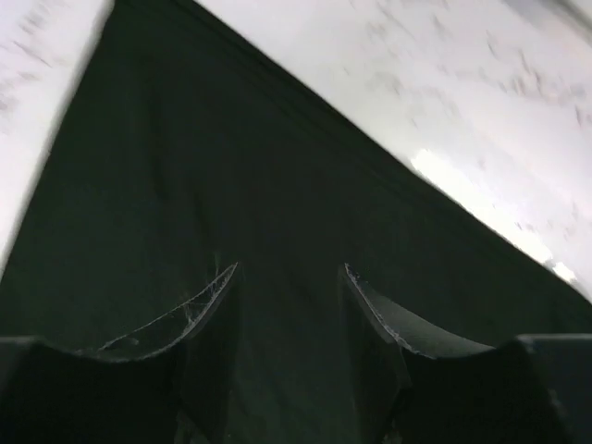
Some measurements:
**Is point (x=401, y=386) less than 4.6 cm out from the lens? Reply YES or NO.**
NO

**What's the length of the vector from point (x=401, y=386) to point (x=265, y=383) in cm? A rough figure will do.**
around 27 cm

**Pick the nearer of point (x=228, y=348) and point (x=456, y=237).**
point (x=228, y=348)

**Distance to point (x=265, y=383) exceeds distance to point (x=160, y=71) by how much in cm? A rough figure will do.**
around 5 cm

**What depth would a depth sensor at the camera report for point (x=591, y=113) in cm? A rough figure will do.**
around 20 cm

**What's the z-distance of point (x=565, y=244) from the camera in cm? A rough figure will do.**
around 23 cm

